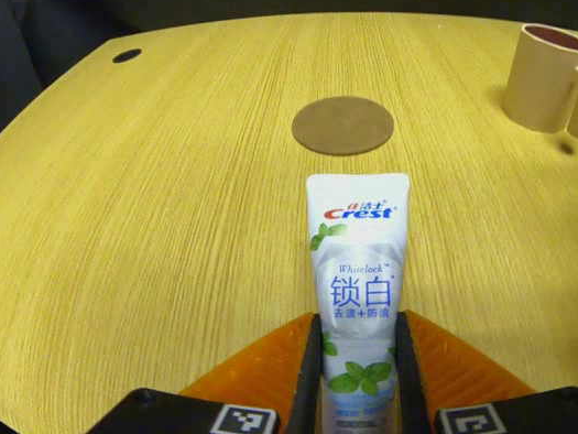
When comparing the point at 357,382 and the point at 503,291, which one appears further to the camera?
the point at 503,291

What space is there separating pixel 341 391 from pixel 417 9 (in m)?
0.64

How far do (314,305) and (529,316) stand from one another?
12.8 cm

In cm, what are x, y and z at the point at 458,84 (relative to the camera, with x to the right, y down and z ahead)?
(18.6, -16.9, 33.5)

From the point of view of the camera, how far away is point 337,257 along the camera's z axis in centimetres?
12.7

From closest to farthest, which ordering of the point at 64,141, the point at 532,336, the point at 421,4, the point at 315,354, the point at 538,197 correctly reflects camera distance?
the point at 315,354, the point at 532,336, the point at 538,197, the point at 64,141, the point at 421,4

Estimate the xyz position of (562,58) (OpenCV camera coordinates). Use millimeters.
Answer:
(218, -146, 196)

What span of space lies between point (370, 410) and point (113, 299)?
0.576 feet

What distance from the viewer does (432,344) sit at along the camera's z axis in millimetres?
112

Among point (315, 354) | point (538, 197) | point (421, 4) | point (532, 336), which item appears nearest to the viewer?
point (315, 354)

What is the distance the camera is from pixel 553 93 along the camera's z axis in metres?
0.23

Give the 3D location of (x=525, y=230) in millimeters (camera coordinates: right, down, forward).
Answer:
(161, 15, 203)

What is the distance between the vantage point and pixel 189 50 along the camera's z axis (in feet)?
1.57

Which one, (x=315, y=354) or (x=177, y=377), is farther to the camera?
(x=177, y=377)

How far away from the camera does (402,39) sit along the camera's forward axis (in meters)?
0.43

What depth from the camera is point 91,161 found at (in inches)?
12.42

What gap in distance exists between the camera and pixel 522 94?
251mm

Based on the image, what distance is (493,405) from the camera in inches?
2.53

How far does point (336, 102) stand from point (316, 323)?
0.853ft

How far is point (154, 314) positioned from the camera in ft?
0.67

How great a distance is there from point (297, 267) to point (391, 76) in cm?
28.0

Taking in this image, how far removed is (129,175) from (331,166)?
180mm

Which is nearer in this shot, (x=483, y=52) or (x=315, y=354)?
(x=315, y=354)
